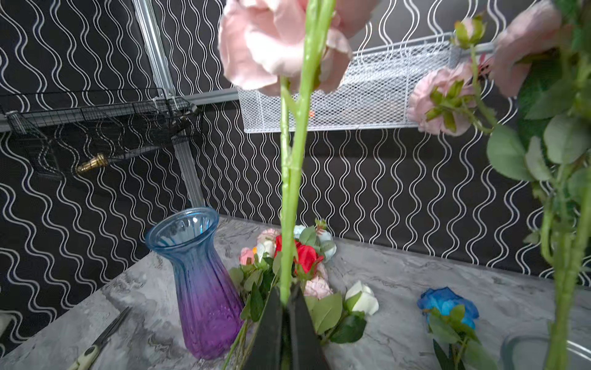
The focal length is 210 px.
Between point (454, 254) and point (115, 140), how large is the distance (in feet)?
3.055

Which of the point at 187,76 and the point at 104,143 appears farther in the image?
the point at 187,76

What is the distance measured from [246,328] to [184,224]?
0.196 m

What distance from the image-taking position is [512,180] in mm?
399

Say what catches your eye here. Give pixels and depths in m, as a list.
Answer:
- empty blue-and-purple vase (205, 288): 0.310 m

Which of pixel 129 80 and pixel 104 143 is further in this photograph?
pixel 129 80

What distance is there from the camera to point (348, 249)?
0.536 m

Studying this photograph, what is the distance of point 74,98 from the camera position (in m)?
0.506

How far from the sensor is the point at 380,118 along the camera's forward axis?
1.124 feet

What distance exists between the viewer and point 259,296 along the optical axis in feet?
1.209

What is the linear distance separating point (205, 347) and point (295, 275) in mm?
177

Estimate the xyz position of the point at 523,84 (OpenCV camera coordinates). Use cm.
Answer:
(18.4, -6.8, 15.9)

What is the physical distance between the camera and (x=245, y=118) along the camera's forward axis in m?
0.461

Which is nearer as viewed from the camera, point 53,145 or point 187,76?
point 53,145

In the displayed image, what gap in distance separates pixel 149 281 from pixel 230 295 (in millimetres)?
306

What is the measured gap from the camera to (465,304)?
1.063 feet

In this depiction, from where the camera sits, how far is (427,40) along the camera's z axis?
38.8cm

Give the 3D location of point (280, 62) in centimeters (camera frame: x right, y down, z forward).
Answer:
(-0.2, -4.1, 7.7)
